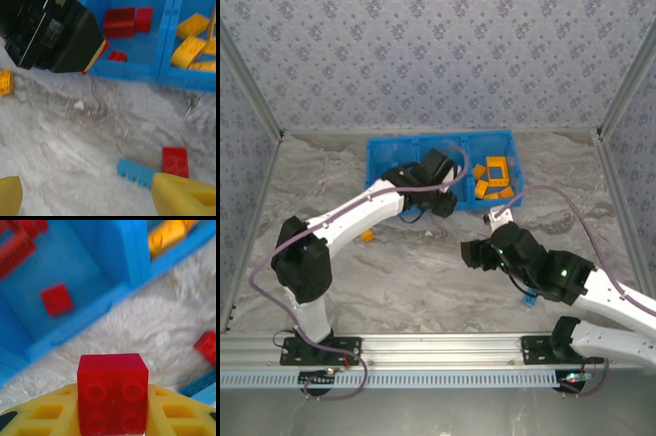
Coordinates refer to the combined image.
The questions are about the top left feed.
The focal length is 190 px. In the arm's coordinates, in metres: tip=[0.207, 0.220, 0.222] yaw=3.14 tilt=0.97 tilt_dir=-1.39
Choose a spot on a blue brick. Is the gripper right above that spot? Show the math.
Blue brick: at (135, 172)
Where the gripper would land: (121, 203)
Error right in the picture ~ 0.026 m
Error up in the picture ~ 0.036 m
Picture right, in the arm's axes = (cos(yaw), sin(yaw)) = (cos(3.14), sin(3.14)) = (-1.000, 0.002)
Picture up, in the arm's axes = (-sin(yaw), cos(yaw)) = (-0.002, -1.000)
Move = error right * picture right + error up * picture up = 0.026 * (-1.000, 0.002) + 0.036 * (-0.002, -1.000) = (-0.026, -0.036) m
New position = tip + move = (0.207, 0.220) + (-0.026, -0.036) = (0.181, 0.184) m
Length of the move = sqrt((-0.026)**2 + (-0.036)**2) = 0.044 m
Lined up (within 0.02 m)? 0.044 >= 0.02, so no
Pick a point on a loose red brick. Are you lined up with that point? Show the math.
Loose red brick: at (174, 162)
Where the gripper would land: (121, 203)
Error right in the picture ~ 0.082 m
Error up in the picture ~ 0.049 m
Picture right, in the arm's axes = (cos(yaw), sin(yaw)) = (cos(3.14), sin(3.14)) = (-1.000, 0.002)
Picture up, in the arm's axes = (-sin(yaw), cos(yaw)) = (-0.002, -1.000)
Move = error right * picture right + error up * picture up = 0.082 * (-1.000, 0.002) + 0.049 * (-0.002, -1.000) = (-0.082, -0.049) m
New position = tip + move = (0.207, 0.220) + (-0.082, -0.049) = (0.125, 0.171) m
Length of the move = sqrt((-0.082)**2 + (-0.049)**2) = 0.096 m
Lined up (within 0.02 m)? 0.096 >= 0.02, so no
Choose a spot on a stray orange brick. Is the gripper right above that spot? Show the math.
Stray orange brick: at (4, 82)
Where the gripper would land: (121, 203)
Error right in the picture ~ -0.227 m
Error up in the picture ~ 0.245 m
Picture right, in the arm's axes = (cos(yaw), sin(yaw)) = (cos(3.14), sin(3.14)) = (-1.000, 0.002)
Picture up, in the arm's axes = (-sin(yaw), cos(yaw)) = (-0.002, -1.000)
Move = error right * picture right + error up * picture up = -0.227 * (-1.000, 0.002) + 0.245 * (-0.002, -1.000) = (0.227, -0.245) m
New position = tip + move = (0.207, 0.220) + (0.227, -0.245) = (0.434, -0.025) m
Length of the move = sqrt(0.227**2 + (-0.245)**2) = 0.334 m
Lined up (within 0.02 m)? 0.334 >= 0.02, so no
